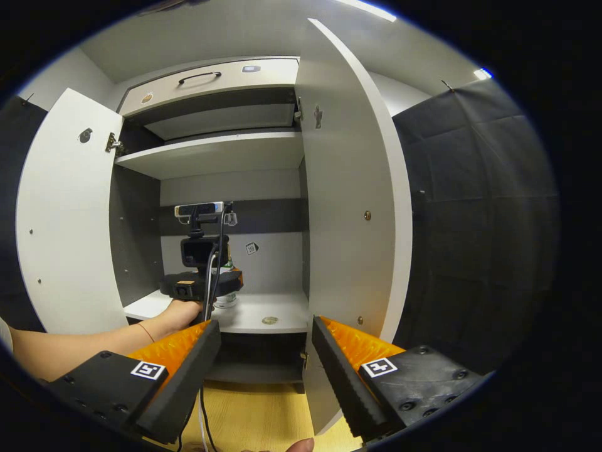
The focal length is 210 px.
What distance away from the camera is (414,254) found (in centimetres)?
93.1

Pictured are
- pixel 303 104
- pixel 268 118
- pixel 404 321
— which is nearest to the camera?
pixel 303 104

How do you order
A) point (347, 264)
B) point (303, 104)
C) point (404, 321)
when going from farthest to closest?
point (404, 321) > point (303, 104) > point (347, 264)

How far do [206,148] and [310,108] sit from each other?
257 mm

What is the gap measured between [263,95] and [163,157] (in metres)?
0.31

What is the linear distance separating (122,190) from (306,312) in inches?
23.89

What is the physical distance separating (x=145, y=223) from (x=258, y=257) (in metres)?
0.39

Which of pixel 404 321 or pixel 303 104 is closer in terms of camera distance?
pixel 303 104

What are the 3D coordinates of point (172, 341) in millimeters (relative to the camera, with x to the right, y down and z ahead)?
(-75, 82, 85)

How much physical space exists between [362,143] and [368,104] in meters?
0.04

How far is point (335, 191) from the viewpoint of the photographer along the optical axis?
22.6cm

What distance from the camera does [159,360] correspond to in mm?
63

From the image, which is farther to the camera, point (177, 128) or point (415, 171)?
point (415, 171)

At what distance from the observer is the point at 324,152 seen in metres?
0.25

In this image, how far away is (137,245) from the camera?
435 mm

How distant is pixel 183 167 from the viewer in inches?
19.38

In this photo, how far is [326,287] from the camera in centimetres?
26.8

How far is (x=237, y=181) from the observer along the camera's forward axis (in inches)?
24.36

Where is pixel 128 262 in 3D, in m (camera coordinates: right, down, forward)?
(-0.453, 0.110, 0.379)

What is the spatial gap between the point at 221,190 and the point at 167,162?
21.8cm

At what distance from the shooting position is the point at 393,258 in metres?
0.12

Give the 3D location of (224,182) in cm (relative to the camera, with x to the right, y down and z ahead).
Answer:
(-24.6, -16.6, 61.3)

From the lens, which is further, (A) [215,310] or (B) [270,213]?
(B) [270,213]
